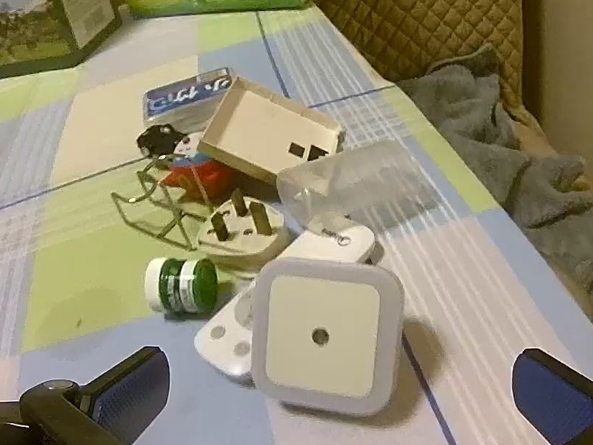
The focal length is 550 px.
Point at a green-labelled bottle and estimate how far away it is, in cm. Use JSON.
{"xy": [182, 288], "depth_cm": 28.1}
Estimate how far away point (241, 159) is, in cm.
33.7
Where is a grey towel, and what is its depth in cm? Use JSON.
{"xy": [532, 186], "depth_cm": 72.5}
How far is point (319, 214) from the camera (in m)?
0.31
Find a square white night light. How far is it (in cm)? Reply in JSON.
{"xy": [324, 339], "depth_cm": 23.2}
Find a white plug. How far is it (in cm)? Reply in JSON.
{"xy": [241, 233], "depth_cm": 31.7}
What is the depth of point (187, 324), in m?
0.30
